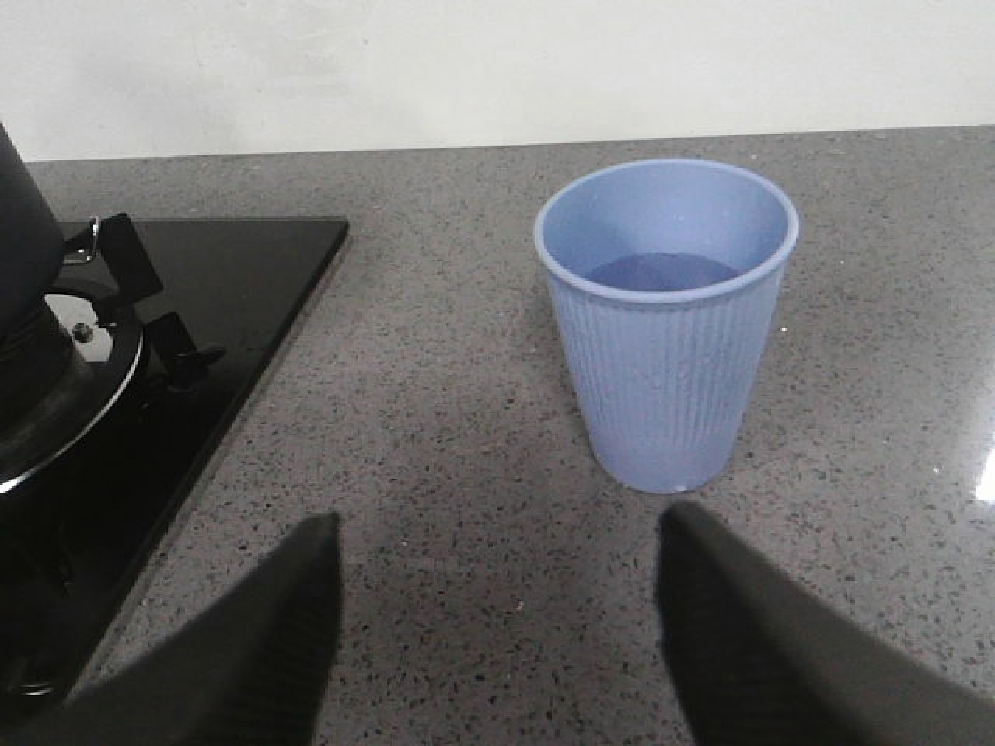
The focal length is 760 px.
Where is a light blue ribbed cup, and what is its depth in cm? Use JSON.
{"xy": [661, 361], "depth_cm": 23.5}
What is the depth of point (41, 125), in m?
0.606
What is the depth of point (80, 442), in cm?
34.7
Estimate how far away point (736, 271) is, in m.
0.270
